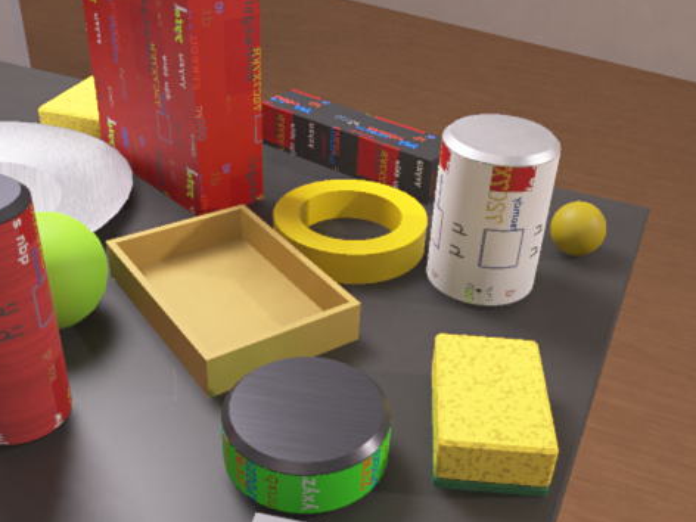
Between the ball @ 578,229 and the box @ 353,143, what's closest to the camera? Answer: The ball.
How do the point at 61,400 and the tray @ 230,295 compare, which is closer to the camera? Answer: The point at 61,400.
Find the distance between the tray @ 230,295 and the point at 47,257. Roughly is fine. Answer: 0.12 metres.
Could you estimate how far the point at 47,257 is from the camera? Roughly is fine. Answer: 0.46 metres.
Checking: how far is the point at 558,356 from my camera right now? Roughly is fine. Answer: 0.50 metres.
Where along the depth axis is the point at 353,275, counting from the camera? Roughly is fine. Answer: 0.55 metres.
What depth does the camera see the point at 459,407 at? Roughly is fine. Answer: 0.41 metres.
What depth does the camera see the point at 50,373 at? Roughly is fine. Answer: 0.41 metres.
